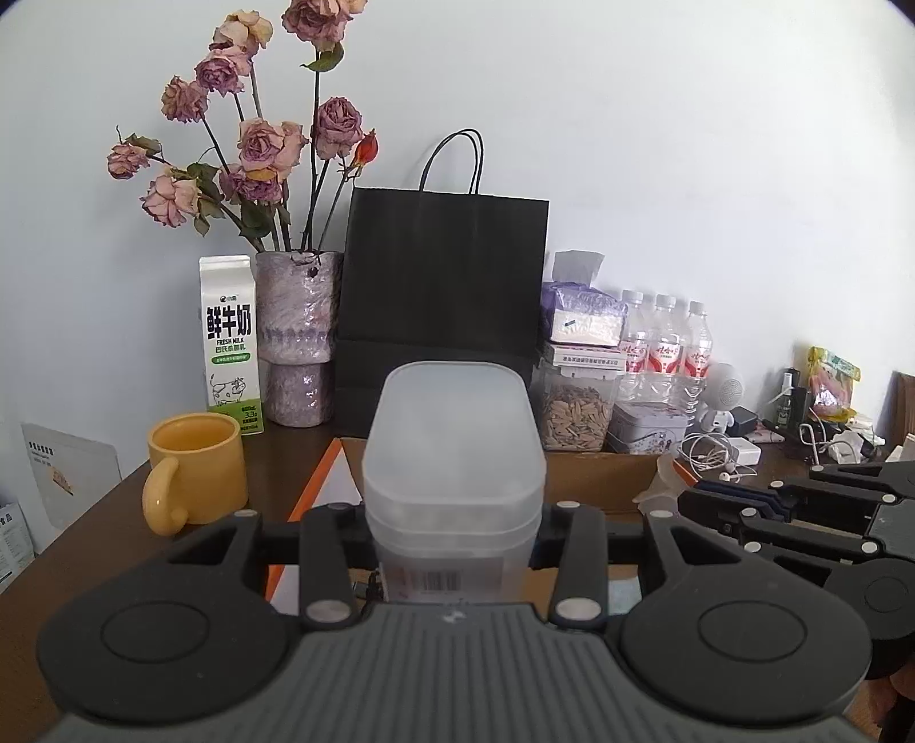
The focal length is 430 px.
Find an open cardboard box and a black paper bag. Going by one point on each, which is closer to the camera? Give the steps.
Open cardboard box: at (595, 486), depth: about 40.1 cm
Black paper bag: at (443, 298), depth: about 52.4 cm
Compare the depths: 40.1 < 52.4
Closer: open cardboard box
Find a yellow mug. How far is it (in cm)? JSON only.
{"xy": [194, 468], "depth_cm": 30.9}
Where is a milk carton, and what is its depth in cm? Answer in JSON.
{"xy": [228, 342], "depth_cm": 47.5}
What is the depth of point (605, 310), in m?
0.505
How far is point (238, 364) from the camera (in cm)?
49.0
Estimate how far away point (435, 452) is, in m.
0.097
